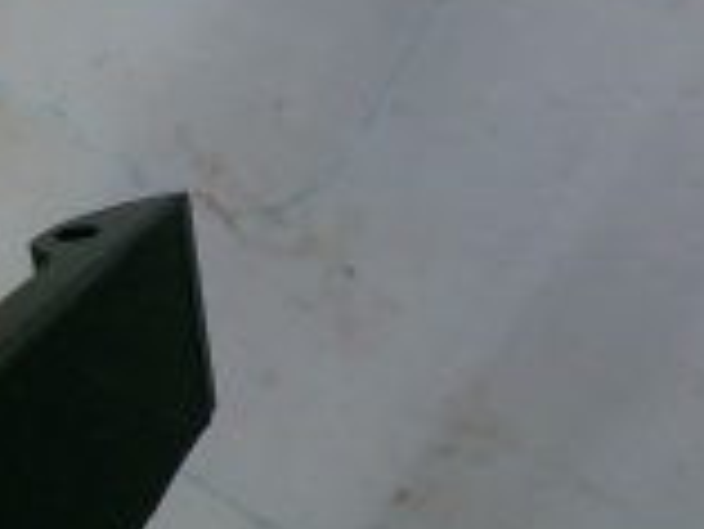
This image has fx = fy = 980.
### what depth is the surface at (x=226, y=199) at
0.232 metres from the camera.

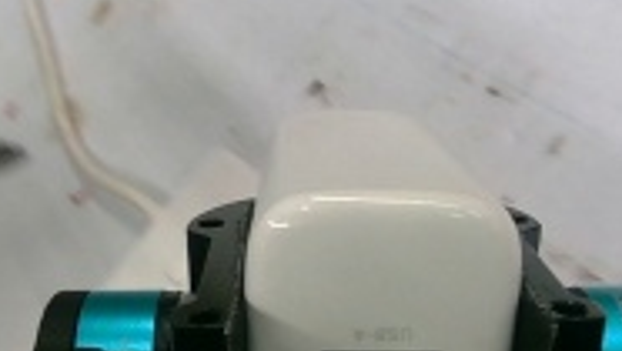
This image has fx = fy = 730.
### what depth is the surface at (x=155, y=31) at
0.375 metres from the camera.

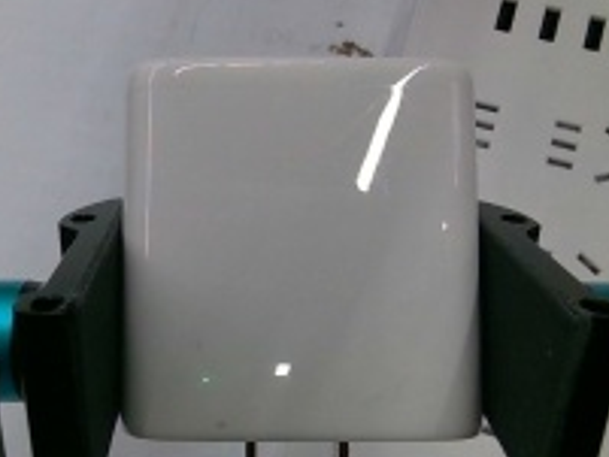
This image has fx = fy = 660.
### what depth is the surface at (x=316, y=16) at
0.263 metres from the camera.

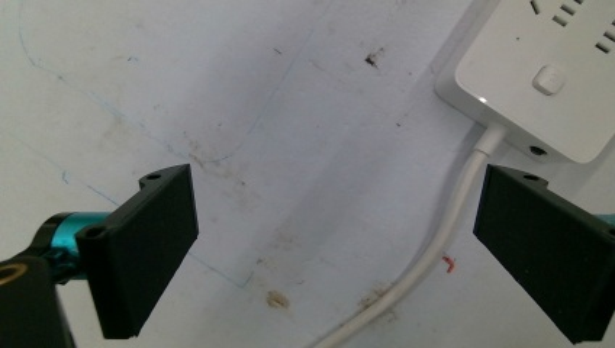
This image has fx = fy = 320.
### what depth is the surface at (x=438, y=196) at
0.197 metres from the camera.

